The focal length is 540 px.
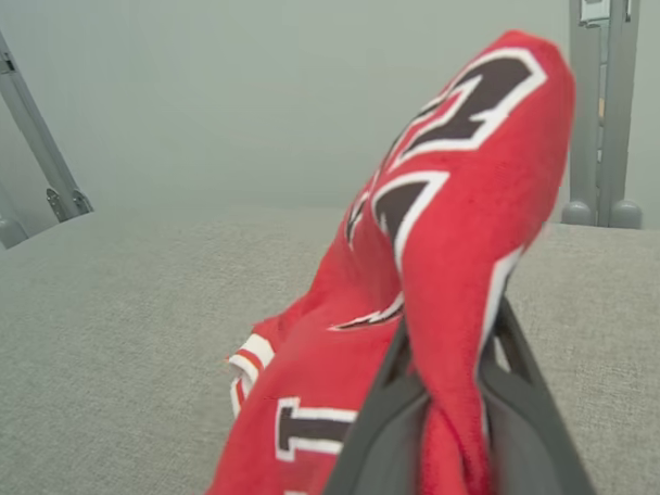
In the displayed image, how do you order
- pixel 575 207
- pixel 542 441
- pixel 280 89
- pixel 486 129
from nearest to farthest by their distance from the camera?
pixel 542 441 → pixel 486 129 → pixel 575 207 → pixel 280 89

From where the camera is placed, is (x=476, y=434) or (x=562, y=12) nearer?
(x=476, y=434)

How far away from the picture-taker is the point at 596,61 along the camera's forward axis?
59.9 cm

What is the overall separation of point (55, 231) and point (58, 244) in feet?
0.18

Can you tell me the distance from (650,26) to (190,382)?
0.59 metres

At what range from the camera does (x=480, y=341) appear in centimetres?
7.8

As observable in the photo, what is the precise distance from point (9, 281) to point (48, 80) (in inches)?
25.31

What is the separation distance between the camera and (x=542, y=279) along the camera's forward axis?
347mm

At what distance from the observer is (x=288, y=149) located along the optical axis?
35.11 inches

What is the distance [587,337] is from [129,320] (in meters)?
0.32

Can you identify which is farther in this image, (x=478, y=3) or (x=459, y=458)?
(x=478, y=3)

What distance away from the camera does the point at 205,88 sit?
90.9cm

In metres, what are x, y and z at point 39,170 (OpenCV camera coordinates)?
(-0.564, -0.150, 1.190)

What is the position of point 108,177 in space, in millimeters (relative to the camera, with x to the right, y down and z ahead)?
(-421, -135, 1148)

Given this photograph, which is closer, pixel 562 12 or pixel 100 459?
pixel 100 459

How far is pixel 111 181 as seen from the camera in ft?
3.77

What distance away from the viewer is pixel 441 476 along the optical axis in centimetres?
7.0

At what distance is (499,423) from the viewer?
69mm

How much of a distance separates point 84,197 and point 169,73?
41.6 centimetres

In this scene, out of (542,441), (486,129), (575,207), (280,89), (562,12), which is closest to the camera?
(542,441)

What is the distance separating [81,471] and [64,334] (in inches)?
5.86

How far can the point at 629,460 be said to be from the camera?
0.22 metres

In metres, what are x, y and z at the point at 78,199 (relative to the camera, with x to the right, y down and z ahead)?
(-0.498, -0.096, 1.207)
